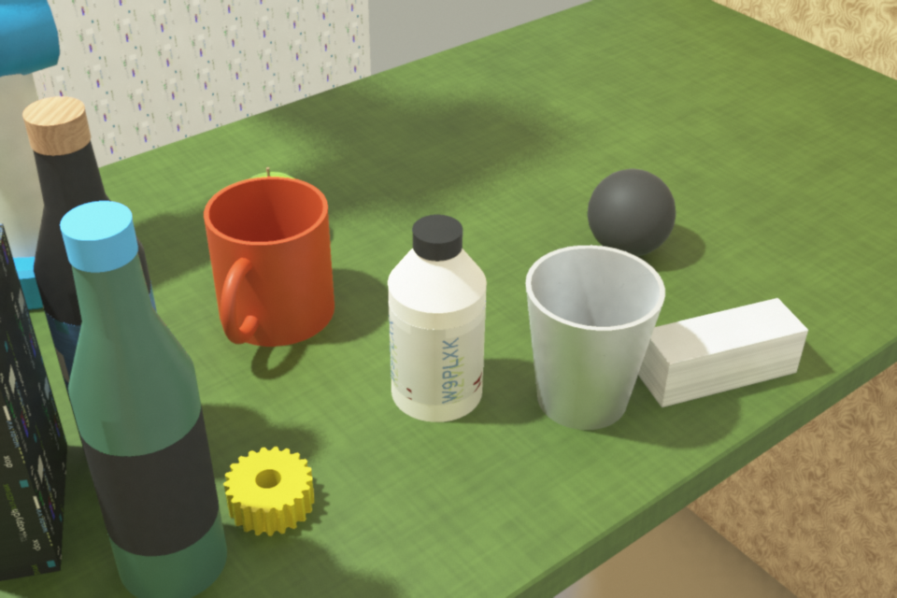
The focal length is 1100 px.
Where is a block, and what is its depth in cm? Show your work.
Location: (722, 351)
Edges: (713, 314), (732, 388)
Size in pixels = sqrt((732 - 713)**2 + (388 - 314)**2) = 76 px
Physical size ~ 5.1 cm
Depth = focal length * physical size / size in pixels = 1100 * 5.1 / 76 = 73.8 cm
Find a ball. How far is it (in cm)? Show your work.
Location: (632, 211)
Edges: (591, 198), (674, 223)
Size in pixels = sqrt((674 - 591)**2 + (223 - 198)**2) = 87 px
Physical size ~ 6.4 cm
Depth = focal length * physical size / size in pixels = 1100 * 6.4 / 87 = 80.9 cm
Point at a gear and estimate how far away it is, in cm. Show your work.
Location: (269, 491)
Edges: (264, 447), (273, 533)
Size in pixels = sqrt((273 - 264)**2 + (533 - 447)**2) = 86 px
Physical size ~ 5.3 cm
Depth = focal length * physical size / size in pixels = 1100 * 5.3 / 86 = 67.8 cm
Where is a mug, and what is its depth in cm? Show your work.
Location: (272, 271)
Edges: (263, 178), (276, 345)
Size in pixels = sqrt((276 - 263)**2 + (345 - 178)**2) = 168 px
Physical size ~ 11.9 cm
Depth = focal length * physical size / size in pixels = 1100 * 11.9 / 168 = 77.9 cm
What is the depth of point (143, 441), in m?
0.53
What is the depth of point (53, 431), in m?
0.65
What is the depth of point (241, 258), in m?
0.72
